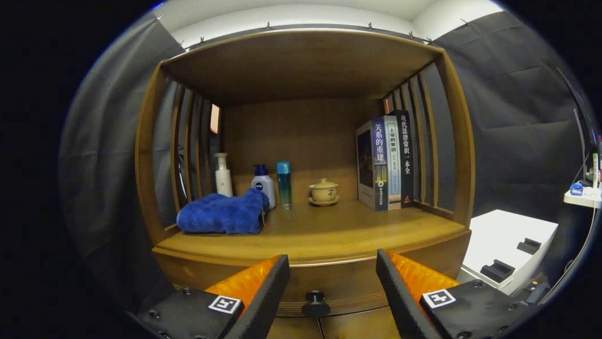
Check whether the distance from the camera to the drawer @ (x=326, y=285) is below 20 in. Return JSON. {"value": true}
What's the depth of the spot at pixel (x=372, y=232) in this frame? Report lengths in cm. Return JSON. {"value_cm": 28.7}
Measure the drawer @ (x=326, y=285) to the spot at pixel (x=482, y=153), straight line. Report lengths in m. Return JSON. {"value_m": 1.310}
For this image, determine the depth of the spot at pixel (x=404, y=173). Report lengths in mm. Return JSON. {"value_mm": 384}
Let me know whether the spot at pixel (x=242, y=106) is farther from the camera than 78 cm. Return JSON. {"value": false}
